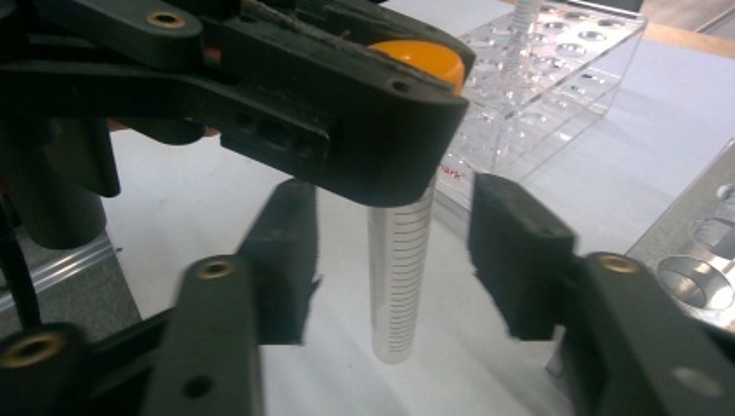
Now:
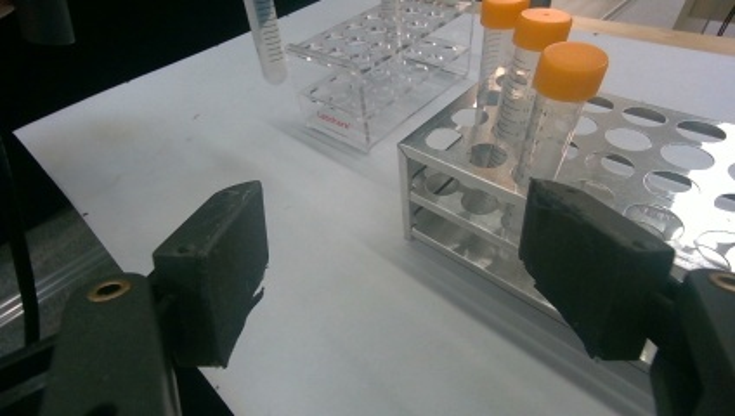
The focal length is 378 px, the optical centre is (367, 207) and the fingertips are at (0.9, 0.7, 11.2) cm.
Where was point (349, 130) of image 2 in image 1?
[462, 184]
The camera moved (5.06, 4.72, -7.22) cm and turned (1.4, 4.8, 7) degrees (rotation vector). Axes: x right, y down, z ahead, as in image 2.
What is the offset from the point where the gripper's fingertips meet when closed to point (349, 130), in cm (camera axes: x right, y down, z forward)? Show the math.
Same point in image 1: (462, 184)
Lens distortion: small
With the camera's turn undone = (462, 184) rotated by (-1.4, -4.8, -7) degrees = (426, 184)
Parallax in x = 426 - 349 = 77 px
Pixels from centre = 426 - 367 = 59 px
Depth = (focal length × move right - pixels from centre × move ahead) / parallax = (378 × 5.06 - 59 × (-7.22)) / 77 = (1912.68 - (-425.98)) / 77 = 2338.66 / 77 = 30.4 cm
Right of the camera = (x - centre x) × depth / focal length = (349 - 367) × 30.4 / 378 = -1.4 cm
Down from the camera = (y - centre y) × depth / focal length = (130 - 207) × 30.4 / 378 = -6.2 cm
From the fingertips = (right, down, depth) - fingertips = (-1.4, -6.2, 30.4) - (0.9, 0.7, 11.2) = (-2.3, -6.9, 19.2) cm
Between the fingers? no
